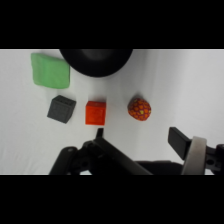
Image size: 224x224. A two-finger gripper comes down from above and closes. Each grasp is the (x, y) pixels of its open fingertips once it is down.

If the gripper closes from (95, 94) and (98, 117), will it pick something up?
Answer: No

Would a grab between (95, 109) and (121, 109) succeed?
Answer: No

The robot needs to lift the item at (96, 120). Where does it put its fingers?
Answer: [[83, 111], [109, 113]]

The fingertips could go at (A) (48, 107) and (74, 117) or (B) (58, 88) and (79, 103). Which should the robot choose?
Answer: A

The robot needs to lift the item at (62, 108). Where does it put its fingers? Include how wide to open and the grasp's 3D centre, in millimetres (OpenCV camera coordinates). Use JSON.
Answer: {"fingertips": [[48, 104], [77, 112]], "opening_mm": 86, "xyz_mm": [-147, -15, 359]}

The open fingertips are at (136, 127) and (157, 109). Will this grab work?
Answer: No

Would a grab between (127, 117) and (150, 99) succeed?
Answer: Yes

